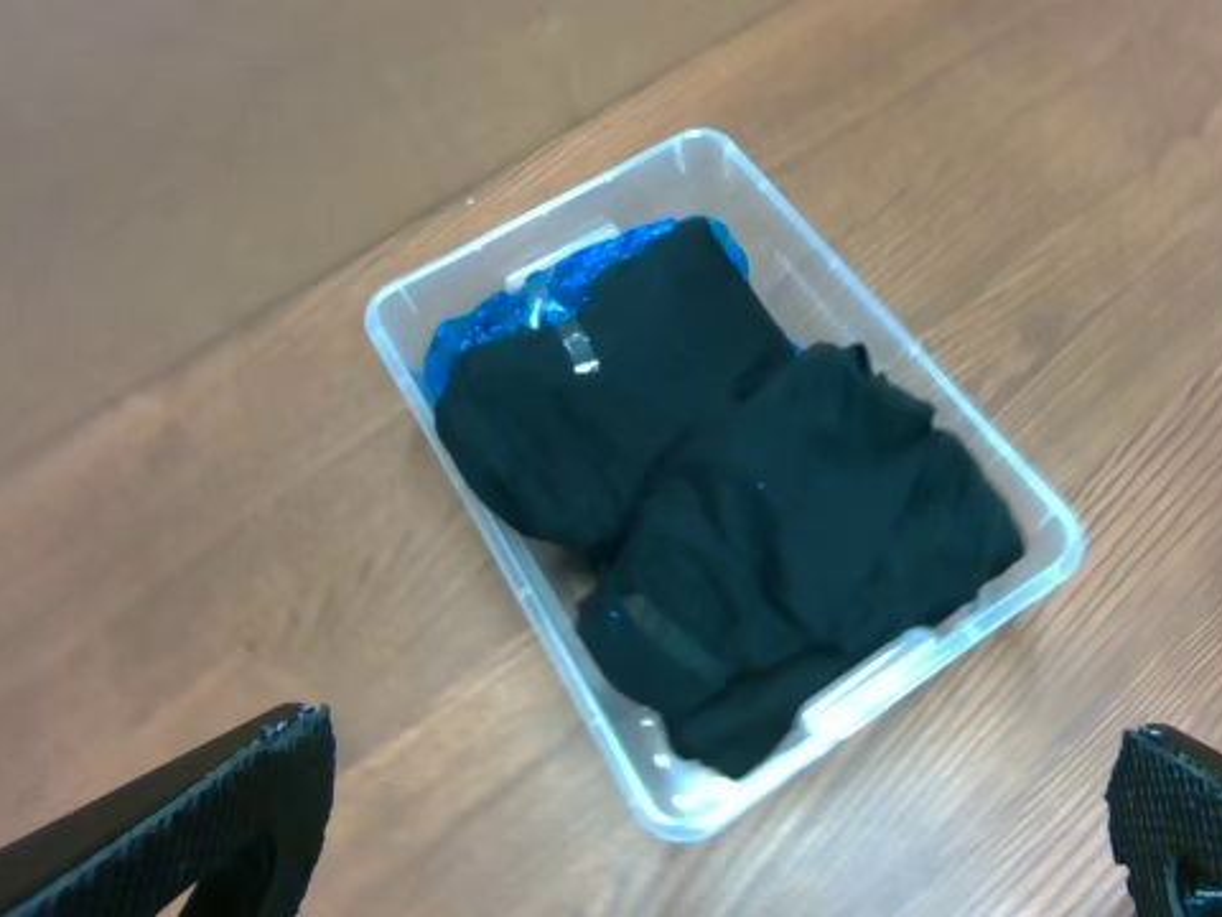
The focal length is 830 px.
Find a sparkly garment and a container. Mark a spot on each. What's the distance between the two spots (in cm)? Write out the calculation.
Sparkly garment: pixel (540, 306), depth ~ 50.5 cm
Container: pixel (693, 177), depth ~ 59.7 cm
Offset in the image plane ~ 14.3 cm
Depth offset = 59.7 - 50.5 = 9.2 cm
Distance = sqrt(offset in the image plane**2 + depth offset**2) = sqrt(14.3**2 + 9.2**2) = 17.0 cm
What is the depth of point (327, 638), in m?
0.573
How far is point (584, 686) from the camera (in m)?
0.418
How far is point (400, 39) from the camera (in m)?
0.612
